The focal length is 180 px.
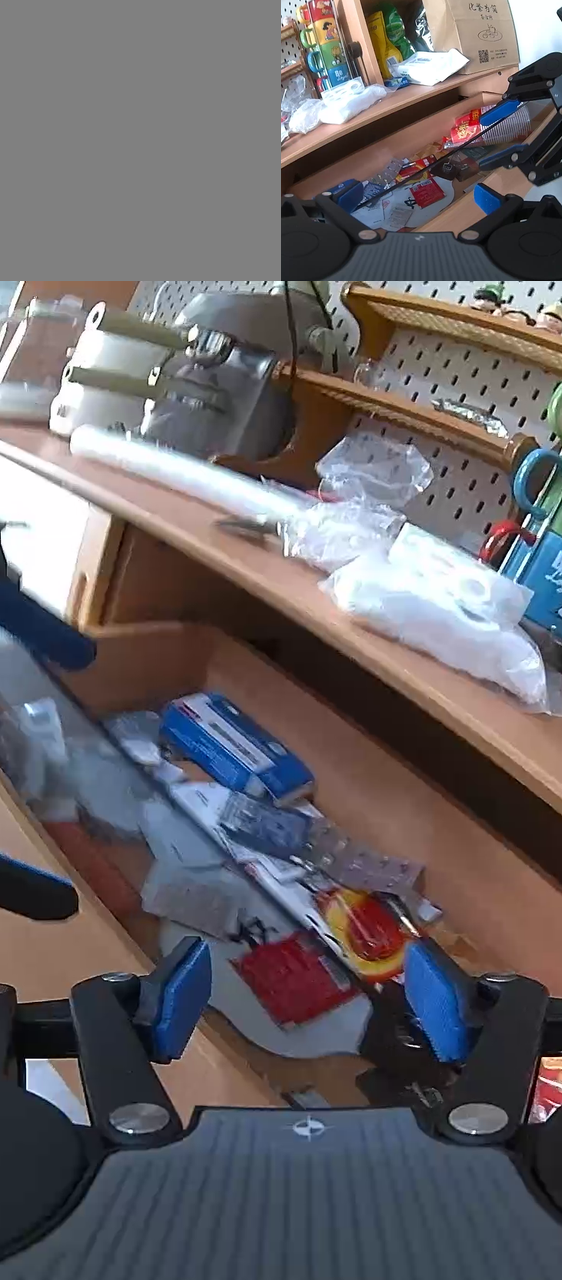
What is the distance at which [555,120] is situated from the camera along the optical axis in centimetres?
10.7

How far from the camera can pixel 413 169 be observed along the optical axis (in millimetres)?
448

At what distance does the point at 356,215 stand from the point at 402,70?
1.188 feet

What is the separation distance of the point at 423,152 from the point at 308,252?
1.514ft

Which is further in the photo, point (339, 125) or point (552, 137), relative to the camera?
point (339, 125)

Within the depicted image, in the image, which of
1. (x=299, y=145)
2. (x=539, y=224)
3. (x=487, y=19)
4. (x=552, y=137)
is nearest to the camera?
(x=539, y=224)

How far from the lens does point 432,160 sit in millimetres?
460

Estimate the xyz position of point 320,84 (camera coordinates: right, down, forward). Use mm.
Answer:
(-264, -147, 381)

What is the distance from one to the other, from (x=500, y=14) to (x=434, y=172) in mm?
467

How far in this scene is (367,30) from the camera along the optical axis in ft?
1.038

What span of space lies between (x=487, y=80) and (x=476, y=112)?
20.0 cm

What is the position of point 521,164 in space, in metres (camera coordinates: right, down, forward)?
(0.082, 0.020, 0.125)

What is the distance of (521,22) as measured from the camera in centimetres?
35.1

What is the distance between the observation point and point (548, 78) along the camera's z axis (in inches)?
5.05

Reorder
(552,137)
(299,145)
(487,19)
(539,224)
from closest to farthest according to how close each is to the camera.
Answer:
1. (539,224)
2. (552,137)
3. (299,145)
4. (487,19)

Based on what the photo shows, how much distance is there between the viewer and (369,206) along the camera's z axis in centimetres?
37.8

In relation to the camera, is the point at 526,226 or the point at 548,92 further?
the point at 548,92

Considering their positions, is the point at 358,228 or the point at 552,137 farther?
the point at 552,137

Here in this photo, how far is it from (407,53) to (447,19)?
0.181 meters

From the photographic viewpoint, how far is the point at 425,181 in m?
0.401

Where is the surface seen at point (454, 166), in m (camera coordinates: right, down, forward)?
(0.081, 0.062, 0.415)

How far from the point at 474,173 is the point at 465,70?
0.775 ft

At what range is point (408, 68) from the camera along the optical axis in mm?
365
